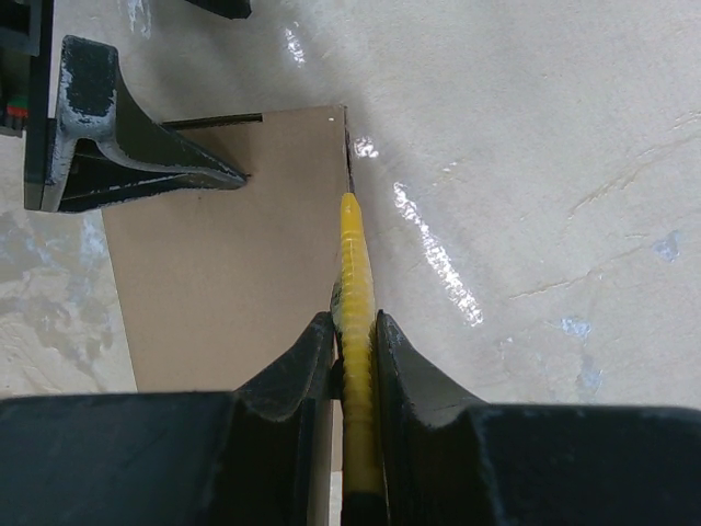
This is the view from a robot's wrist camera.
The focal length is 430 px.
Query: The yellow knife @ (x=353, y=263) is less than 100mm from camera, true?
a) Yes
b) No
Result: b
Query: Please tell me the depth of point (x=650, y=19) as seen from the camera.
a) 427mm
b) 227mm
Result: b
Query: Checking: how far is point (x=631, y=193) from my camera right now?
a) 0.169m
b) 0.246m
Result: b
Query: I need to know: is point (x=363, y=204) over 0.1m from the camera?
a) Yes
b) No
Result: a
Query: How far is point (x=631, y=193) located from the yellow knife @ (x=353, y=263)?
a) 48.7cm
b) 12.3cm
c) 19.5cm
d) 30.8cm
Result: c
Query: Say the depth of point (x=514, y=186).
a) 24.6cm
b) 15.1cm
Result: a
